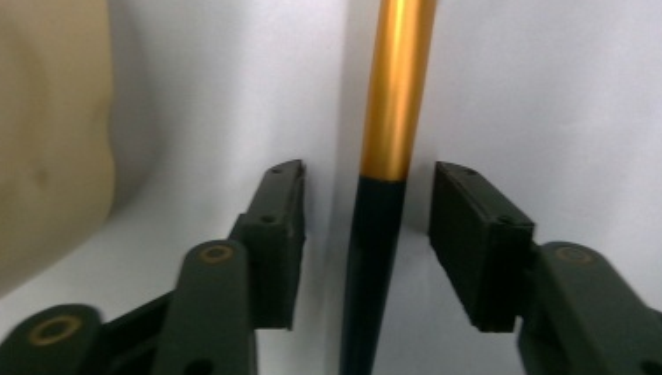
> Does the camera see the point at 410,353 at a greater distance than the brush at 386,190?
yep
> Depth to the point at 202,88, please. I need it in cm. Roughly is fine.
10 cm
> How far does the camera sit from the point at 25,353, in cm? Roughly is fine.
5 cm
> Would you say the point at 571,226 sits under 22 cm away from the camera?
yep
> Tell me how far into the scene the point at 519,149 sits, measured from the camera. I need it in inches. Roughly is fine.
4 in
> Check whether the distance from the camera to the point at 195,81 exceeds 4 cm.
yep
